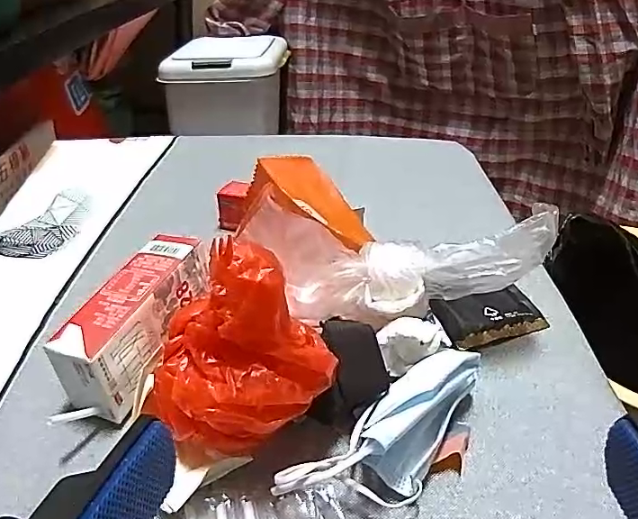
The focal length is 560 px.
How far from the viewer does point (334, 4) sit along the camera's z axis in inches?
39.38

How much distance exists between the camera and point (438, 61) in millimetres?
983

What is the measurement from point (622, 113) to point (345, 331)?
28.75 inches

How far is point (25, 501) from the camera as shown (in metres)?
0.24

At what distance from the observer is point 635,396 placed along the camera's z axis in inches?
12.89

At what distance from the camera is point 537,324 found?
35.4cm

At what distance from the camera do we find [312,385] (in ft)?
0.79

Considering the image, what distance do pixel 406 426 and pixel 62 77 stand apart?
68.6 centimetres

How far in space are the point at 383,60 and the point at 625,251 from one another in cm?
72.7

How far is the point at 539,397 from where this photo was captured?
302 millimetres

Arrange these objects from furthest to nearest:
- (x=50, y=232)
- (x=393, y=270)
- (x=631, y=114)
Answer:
1. (x=631, y=114)
2. (x=50, y=232)
3. (x=393, y=270)

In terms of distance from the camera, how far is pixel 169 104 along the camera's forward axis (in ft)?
2.85

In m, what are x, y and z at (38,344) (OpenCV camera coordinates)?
(-0.191, 0.056, 0.338)

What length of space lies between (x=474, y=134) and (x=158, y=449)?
1.04m

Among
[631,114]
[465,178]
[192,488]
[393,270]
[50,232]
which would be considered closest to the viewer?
[192,488]

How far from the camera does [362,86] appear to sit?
3.531 feet

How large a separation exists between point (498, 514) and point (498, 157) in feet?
2.98

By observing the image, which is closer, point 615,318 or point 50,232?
point 50,232

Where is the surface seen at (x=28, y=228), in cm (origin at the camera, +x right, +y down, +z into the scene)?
(-26.6, -2.8, 45.5)

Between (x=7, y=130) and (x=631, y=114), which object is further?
(x=631, y=114)

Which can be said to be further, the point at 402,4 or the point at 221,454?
the point at 402,4

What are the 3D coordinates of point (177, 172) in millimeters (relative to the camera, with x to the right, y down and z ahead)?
(-147, -88, 555)

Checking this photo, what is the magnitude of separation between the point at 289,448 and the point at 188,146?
42.7cm
